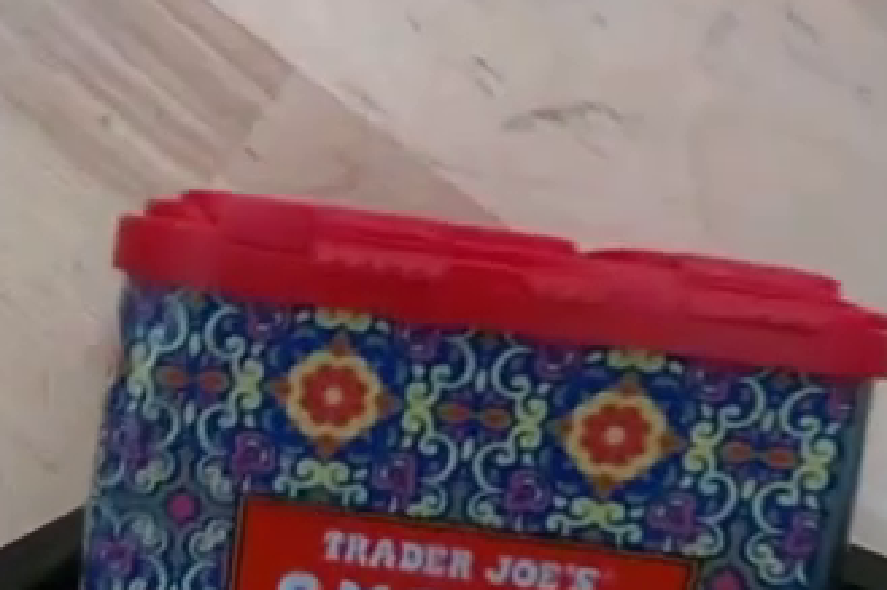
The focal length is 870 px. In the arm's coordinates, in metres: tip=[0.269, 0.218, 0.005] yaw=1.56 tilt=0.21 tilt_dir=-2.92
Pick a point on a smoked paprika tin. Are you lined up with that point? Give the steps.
Smoked paprika tin: at (483, 445)
Going straight down, the gripper lands at: (406, 529)
Offset right in the image ≈ 0.004 m
Offset up in the image ≈ 0.020 m
Image right, in the arm's axes = (cos(yaw), sin(yaw)) = (cos(1.56), sin(1.56)) = (0.011, 1.000)
Image up, in the arm's axes = (-sin(yaw), cos(yaw)) = (-1.000, 0.011)
Move = offset right · image right + offset up · image up = 0.004 · (0.011, 1.000) + 0.020 · (-1.000, 0.011) = (-0.020, 0.004) m
Target = tip + move = (0.269, 0.218) + (-0.020, 0.004) = (0.249, 0.222) m
Length of the move = √((-0.020)² + 0.004²) = 0.02040 m
Lined up (within 0.02 m)? 0.02040 ≥ 0.02, so no
